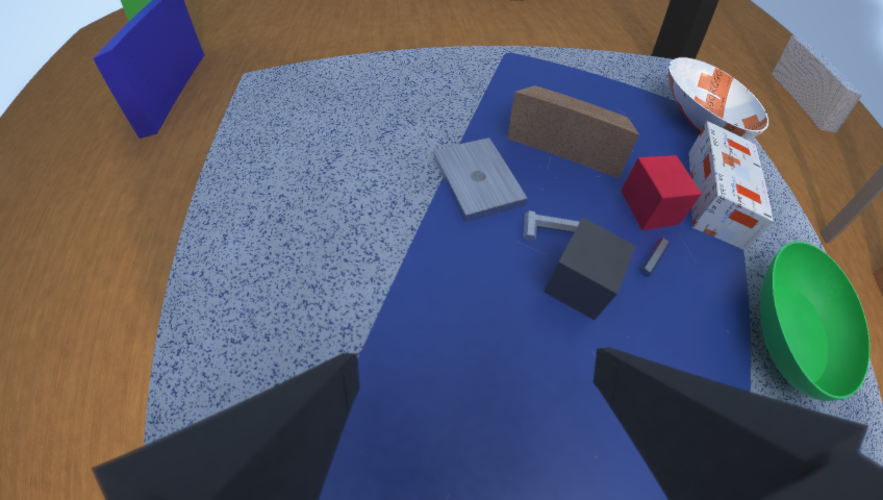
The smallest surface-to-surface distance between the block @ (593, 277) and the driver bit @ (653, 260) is 2.1cm.
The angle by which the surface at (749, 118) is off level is 53°.
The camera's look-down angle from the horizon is 58°.
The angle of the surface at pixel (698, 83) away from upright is 42°.
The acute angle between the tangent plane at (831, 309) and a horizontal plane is 50°.
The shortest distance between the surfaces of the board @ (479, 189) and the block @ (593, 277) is 4.6cm.
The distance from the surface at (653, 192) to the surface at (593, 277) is 9.7cm.
